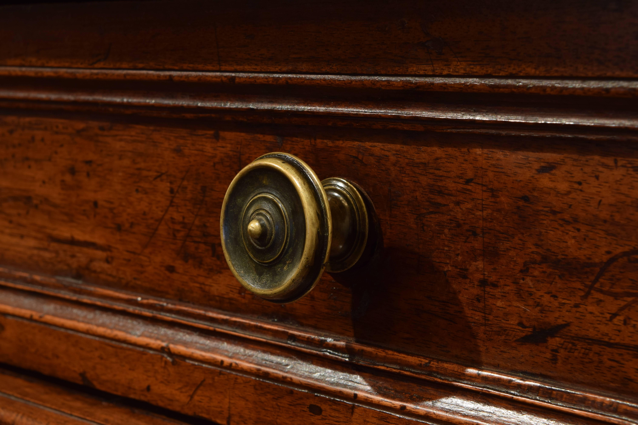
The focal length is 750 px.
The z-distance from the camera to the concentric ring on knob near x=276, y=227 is 8 inches.
